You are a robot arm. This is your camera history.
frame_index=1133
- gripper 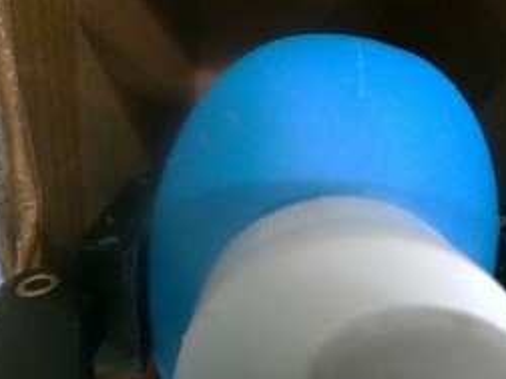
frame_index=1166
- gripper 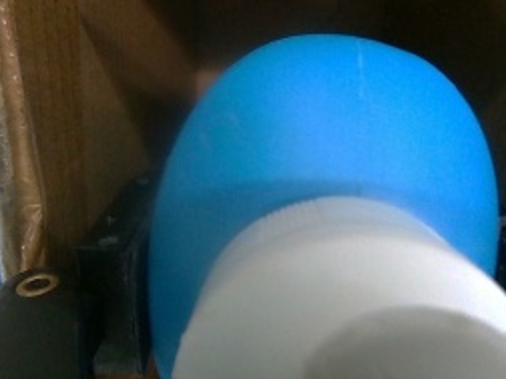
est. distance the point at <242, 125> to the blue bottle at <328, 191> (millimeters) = 18
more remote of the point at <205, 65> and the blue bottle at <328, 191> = point at <205, 65>
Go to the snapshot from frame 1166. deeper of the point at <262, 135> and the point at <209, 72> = point at <209, 72>
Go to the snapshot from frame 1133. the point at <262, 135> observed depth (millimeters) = 72
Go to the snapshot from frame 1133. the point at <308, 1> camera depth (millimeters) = 208
